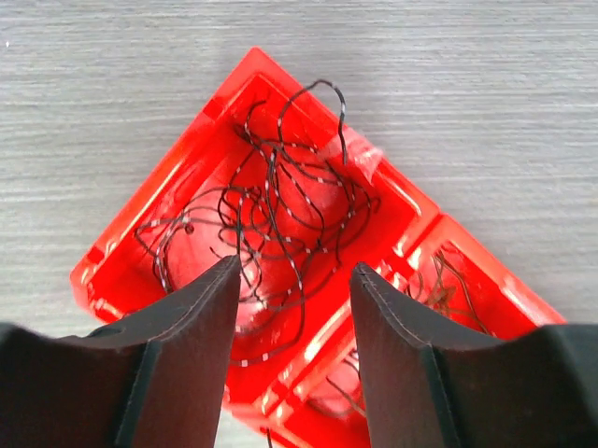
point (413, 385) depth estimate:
7.0 centimeters.
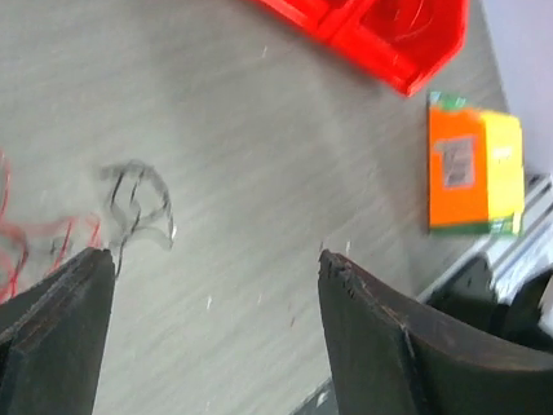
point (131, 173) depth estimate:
34.5 centimeters.
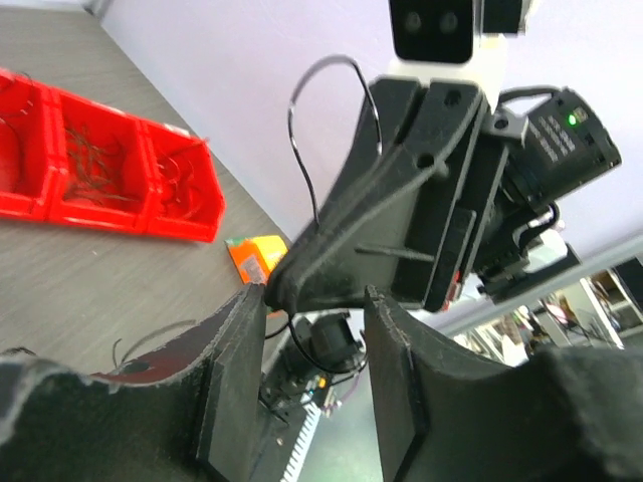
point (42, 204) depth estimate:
45.2 centimeters.
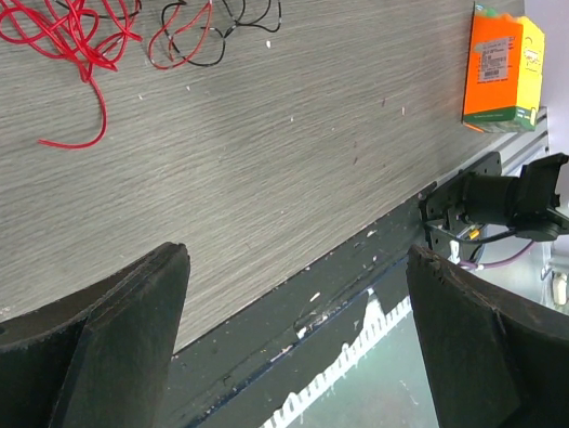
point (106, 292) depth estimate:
9.9 centimeters.
